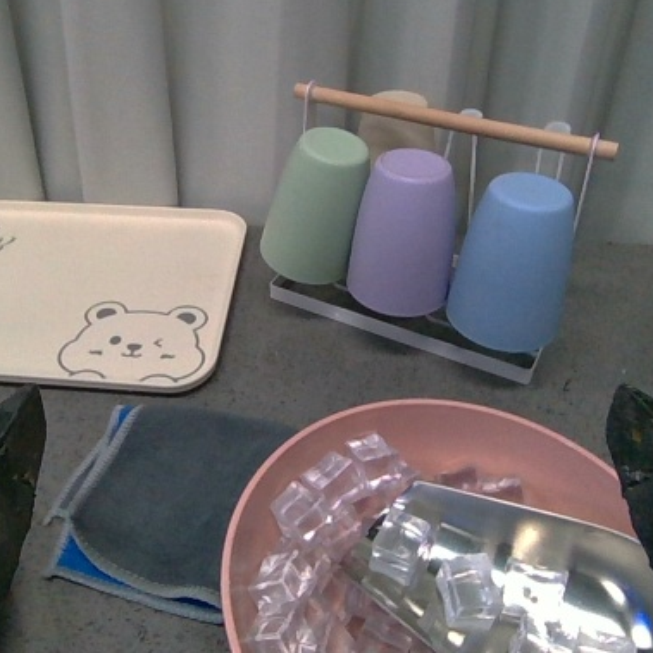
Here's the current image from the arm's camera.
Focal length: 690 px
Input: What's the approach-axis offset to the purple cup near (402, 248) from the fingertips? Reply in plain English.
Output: In the pointing direction, the distance still to close between the jaws and the purple cup near (402, 248) is 33.9 cm.
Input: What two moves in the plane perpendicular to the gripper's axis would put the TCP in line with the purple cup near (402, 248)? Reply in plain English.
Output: In gripper coordinates, pointing the fingers straight at the purple cup near (402, 248) calls for a shift of 9.3 cm to the right and 17.1 cm down.
